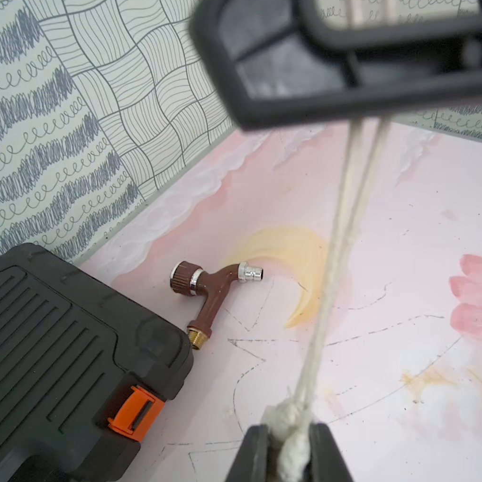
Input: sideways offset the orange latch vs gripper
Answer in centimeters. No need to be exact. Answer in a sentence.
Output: The left/right displacement of the orange latch relative to the tool tip is 13 centimeters to the left.
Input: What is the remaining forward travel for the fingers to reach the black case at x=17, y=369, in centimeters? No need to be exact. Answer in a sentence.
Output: The gripper's remaining advance to be level with the black case at x=17, y=369 is 15 centimeters.
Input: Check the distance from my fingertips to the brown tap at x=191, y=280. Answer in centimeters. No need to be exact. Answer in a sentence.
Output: The distance from the fingertips to the brown tap is 31 centimeters.
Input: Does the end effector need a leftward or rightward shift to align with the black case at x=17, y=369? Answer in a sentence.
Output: To reach the black case at x=17, y=369, the hand has to go left.
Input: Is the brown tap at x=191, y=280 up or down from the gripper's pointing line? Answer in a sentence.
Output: In the tool frame, the vertical direction toward the brown tap at x=191, y=280 is down.
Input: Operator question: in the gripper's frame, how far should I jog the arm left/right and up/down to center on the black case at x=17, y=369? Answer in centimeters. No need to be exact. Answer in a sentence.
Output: In the gripper's frame, pointing the fingers straight at the black case at x=17, y=369 calls for a shift of 25 centimeters to the left and 12 centimeters down.
